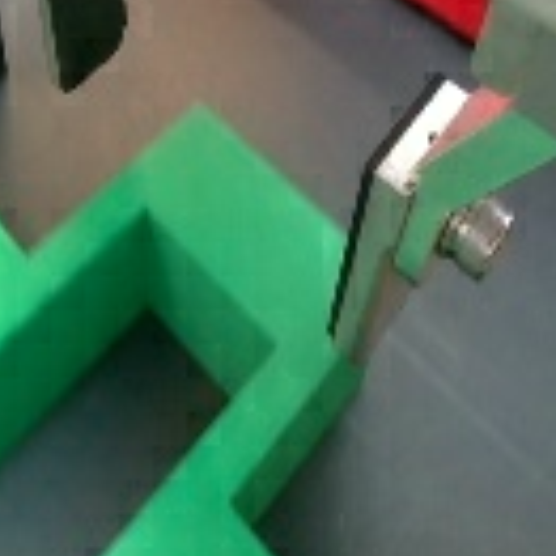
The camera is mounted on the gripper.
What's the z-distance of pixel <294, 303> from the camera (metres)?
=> approximately 0.145 m
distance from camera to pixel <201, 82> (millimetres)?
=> approximately 219 mm
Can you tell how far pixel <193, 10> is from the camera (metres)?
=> approximately 0.236 m
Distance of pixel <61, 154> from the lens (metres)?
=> approximately 0.197 m
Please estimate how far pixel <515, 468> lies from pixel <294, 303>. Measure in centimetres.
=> approximately 6.6 cm
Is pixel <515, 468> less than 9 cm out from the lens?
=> no
